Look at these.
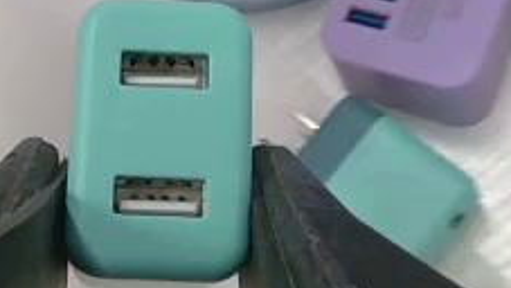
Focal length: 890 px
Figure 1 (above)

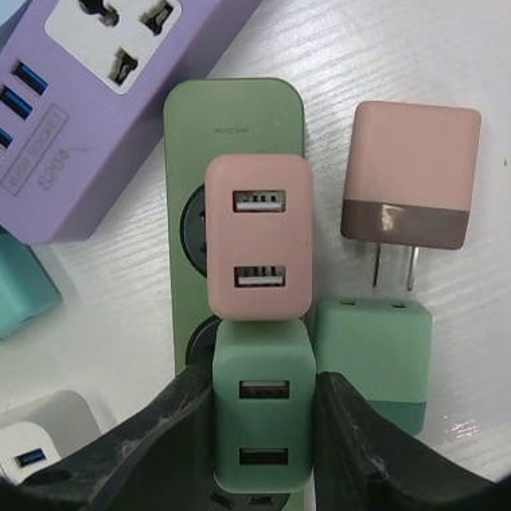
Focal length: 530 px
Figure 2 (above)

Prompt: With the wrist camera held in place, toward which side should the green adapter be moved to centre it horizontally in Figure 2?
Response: Left

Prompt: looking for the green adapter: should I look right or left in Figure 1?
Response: Left

